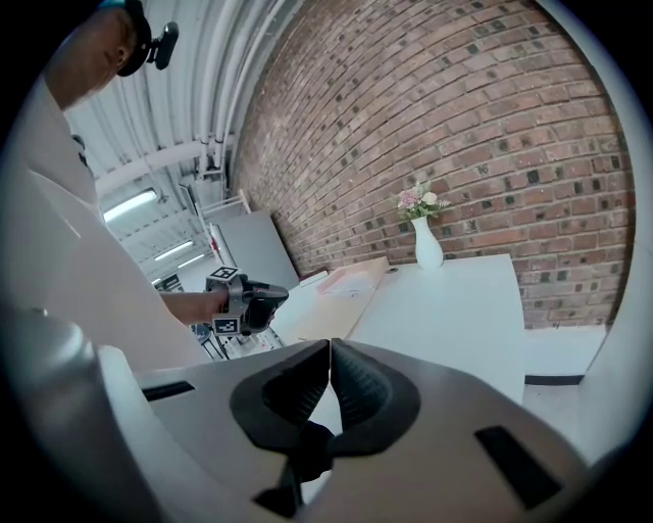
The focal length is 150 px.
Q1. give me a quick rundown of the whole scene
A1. A person in a white top and dark cap stands on the left, holding a gripper-like device with tags on it. A white table holds a vase of flowers and a flat pinkish-tan item, with a brick wall behind it. Dark gripper jaws are in the foreground, and the ceiling has exposed white pipes and strip lights.

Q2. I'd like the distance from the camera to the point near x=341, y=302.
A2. Looks like 27.1in.

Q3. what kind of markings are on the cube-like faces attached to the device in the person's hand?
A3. black and white square fiducial-style patterns

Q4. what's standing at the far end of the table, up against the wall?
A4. a white vase with flowers

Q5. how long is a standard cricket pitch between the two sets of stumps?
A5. 22 yards, about 20.12 m

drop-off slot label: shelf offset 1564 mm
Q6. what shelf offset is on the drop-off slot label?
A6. 1564 mm

